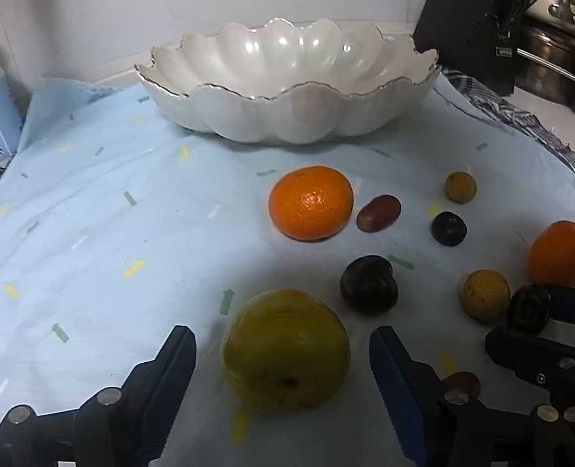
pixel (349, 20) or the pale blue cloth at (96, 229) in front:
pale blue cloth at (96, 229)
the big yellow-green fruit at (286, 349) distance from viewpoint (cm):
10
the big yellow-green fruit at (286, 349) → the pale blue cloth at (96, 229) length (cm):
17
